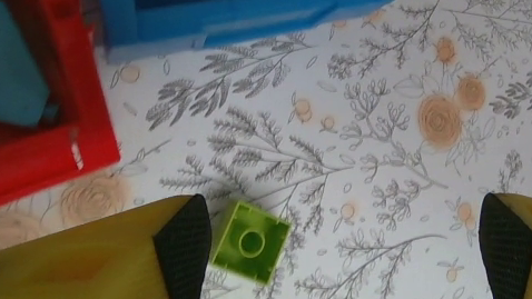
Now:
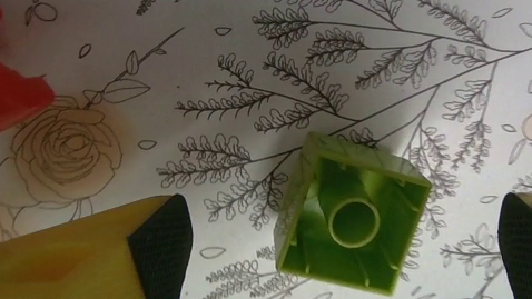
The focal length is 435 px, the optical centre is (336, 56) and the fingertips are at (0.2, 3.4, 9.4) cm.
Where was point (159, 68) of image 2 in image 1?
[154, 159]
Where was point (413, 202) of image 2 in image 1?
[282, 234]
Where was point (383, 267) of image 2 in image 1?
[264, 270]
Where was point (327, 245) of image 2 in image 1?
[235, 259]
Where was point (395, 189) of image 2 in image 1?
[273, 227]
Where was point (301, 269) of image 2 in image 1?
[223, 264]
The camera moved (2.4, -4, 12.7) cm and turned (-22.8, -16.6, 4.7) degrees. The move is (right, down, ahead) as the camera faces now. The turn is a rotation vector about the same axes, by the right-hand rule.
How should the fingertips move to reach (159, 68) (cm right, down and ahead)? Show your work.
In image 1: (154, 159)
Lens distortion: small
With the camera's turn undone = (154, 159) rotated by (22.8, 16.6, -4.7) degrees = (294, -10)
Shift in x = 294 - 159 = 135 px
Pixels from centre = 294 - 336 = -42 px
Depth = (focal length * move right - pixels from centre * move ahead) / shift = (435 * 2.4 - (-42) * 12.7) / 135 = (1044 - (-533.4)) / 135 = 1577.4 / 135 = 11.7 cm
Right of the camera = (x - centre x) * depth / focal length = (159 - 336) * 11.7 / 435 = -4.8 cm
Down from the camera = (y - centre y) * depth / focal length = (68 - 56) * 11.7 / 435 = 0.3 cm
From the fingertips = (right, down, depth) - fingertips = (-4.8, 0.3, 11.7) - (0.2, 3.4, 9.4) = (-5.0, -3.1, 2.3) cm
Is that point where the fingertips would close? no
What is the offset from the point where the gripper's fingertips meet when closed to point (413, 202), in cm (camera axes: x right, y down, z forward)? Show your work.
In image 1: (282, 234)
Lens distortion: small
With the camera's turn undone = (282, 234) rotated by (22.8, 16.6, -4.7) degrees = (417, 50)
Shift in y = 50 - 202 = -152 px
Pixels from centre = 50 - 56 = -6 px
Depth = (focal length * move down - pixels from centre * move ahead) / shift = (435 * (-4) - (-6) * 12.7) / (-152) = (-1740 - (-76.2)) / (-152) = -1663.8 / (-152) = 10.9 cm
Right of the camera = (x - centre x) * depth / focal length = (413 - 336) * 10.9 / 435 = 1.9 cm
Down from the camera = (y - centre y) * depth / focal length = (202 - 56) * 10.9 / 435 = 3.7 cm
From the fingertips = (right, down, depth) - fingertips = (1.9, 3.7, 10.9) - (0.2, 3.4, 9.4) = (1.7, 0.3, 1.5) cm
Is that point where the fingertips would close? maybe
